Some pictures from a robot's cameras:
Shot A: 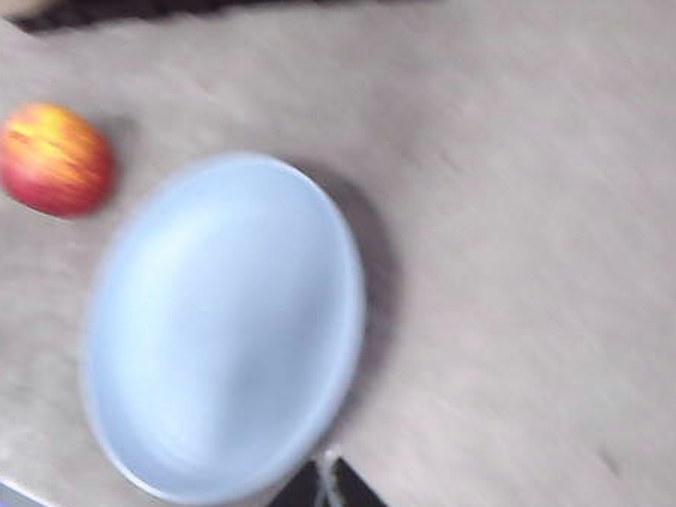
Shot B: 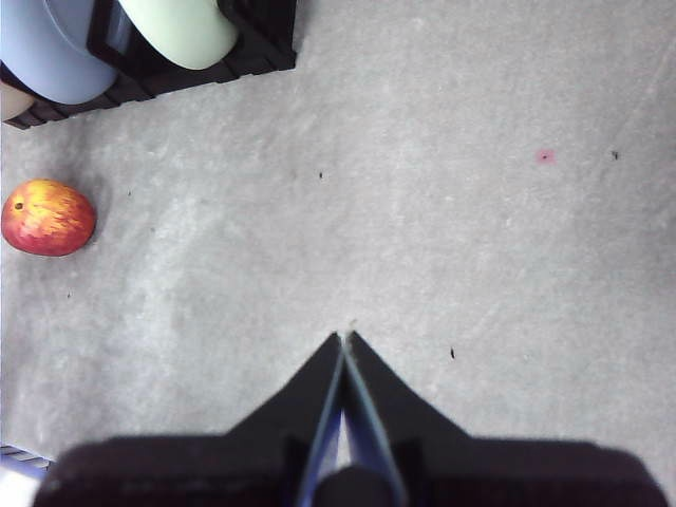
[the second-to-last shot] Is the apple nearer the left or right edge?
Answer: left
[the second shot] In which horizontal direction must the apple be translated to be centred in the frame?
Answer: right
